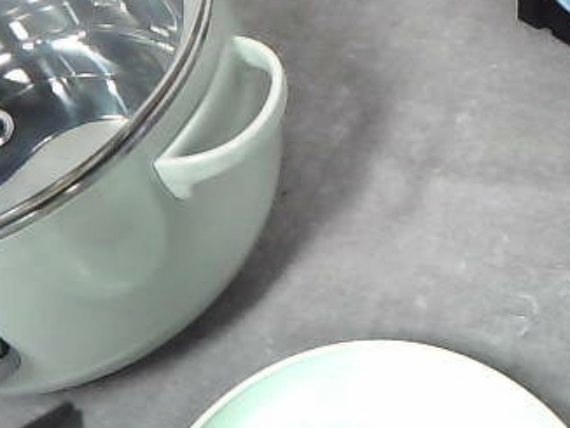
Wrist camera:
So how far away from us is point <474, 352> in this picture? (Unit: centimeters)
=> 36.7 cm.
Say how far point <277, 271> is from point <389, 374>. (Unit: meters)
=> 0.093 m.
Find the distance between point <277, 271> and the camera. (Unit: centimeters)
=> 41.8 cm.
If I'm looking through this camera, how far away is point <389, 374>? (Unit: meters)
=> 0.354 m.
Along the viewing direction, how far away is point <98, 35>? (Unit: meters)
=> 0.452 m.
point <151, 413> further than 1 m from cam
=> No.
